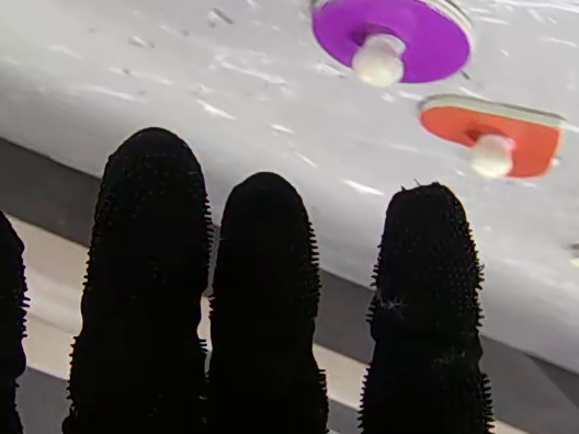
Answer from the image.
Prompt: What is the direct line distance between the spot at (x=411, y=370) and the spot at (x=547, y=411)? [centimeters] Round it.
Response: approx 57 cm

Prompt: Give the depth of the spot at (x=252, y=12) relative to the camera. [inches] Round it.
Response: About 7 in.

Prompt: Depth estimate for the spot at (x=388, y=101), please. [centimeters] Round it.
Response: Roughly 20 cm from the viewpoint.

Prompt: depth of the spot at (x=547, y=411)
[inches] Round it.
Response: Approximately 24 in.

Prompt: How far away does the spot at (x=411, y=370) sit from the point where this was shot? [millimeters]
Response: That's 104 mm.

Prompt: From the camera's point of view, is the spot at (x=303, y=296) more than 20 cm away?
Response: No.

